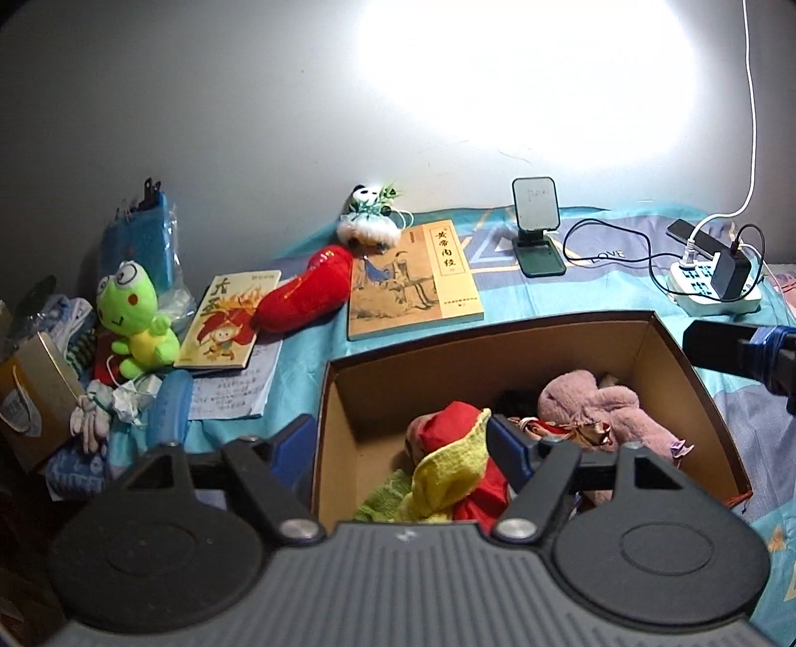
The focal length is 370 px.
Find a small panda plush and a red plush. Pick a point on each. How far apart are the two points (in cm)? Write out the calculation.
Small panda plush: pixel (368, 225), depth ≈ 56.6 cm
Red plush: pixel (316, 293), depth ≈ 50.7 cm
Gap in the image plane ≈ 13.1 cm
Depth gap = 56.6 - 50.7 = 5.9 cm
Distance = √(gap in the image plane² + depth gap²) = √(13.1² + 5.9²) = 14.4 cm
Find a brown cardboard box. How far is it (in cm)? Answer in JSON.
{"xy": [374, 391], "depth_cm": 34.5}
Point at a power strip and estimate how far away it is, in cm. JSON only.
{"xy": [684, 279], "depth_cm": 42.9}
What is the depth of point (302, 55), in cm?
43.1
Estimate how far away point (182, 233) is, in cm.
62.1
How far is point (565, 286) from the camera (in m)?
0.497
